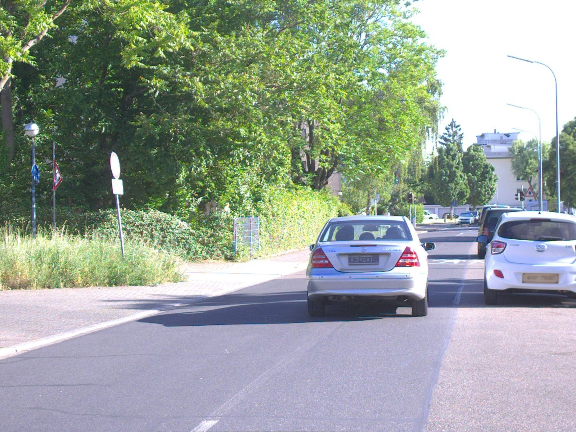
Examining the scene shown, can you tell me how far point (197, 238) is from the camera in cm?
3689

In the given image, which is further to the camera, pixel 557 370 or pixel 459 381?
pixel 557 370

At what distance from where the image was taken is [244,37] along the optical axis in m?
36.6

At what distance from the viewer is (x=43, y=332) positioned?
1744 centimetres

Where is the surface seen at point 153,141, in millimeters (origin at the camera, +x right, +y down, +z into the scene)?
(-3922, -2174, 36022)

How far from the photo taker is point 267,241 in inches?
1630

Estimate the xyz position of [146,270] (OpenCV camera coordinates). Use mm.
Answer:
(-3106, 1184, 27009)

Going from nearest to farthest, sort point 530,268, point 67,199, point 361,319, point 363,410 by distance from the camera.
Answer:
point 363,410 < point 361,319 < point 530,268 < point 67,199

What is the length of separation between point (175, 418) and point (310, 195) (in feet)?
146

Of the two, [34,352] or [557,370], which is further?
[34,352]

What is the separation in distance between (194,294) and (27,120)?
18563 millimetres

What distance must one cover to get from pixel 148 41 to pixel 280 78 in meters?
5.96

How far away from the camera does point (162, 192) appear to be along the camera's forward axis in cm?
3680

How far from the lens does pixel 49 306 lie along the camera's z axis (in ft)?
72.6

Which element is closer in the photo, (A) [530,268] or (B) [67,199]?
(A) [530,268]

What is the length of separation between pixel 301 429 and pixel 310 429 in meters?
0.06

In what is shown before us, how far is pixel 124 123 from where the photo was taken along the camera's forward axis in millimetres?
36676

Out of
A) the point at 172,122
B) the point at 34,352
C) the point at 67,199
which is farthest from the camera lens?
the point at 67,199

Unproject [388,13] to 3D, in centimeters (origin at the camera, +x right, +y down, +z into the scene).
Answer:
(487, -978, 5986)

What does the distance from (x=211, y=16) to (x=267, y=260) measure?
814cm

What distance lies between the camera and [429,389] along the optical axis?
10528mm

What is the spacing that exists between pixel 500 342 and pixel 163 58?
74.8ft

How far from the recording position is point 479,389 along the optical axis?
10.6 metres
